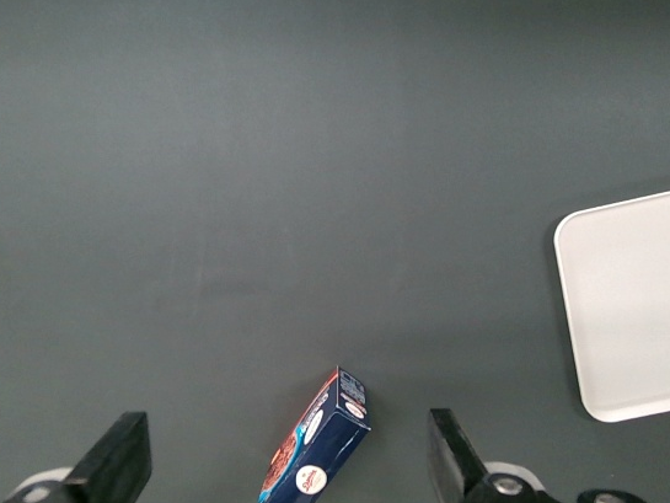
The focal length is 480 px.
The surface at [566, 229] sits 57.7 cm from the camera.
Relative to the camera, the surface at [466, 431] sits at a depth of 60.5 cm.
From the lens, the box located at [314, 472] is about 47.4 cm away.
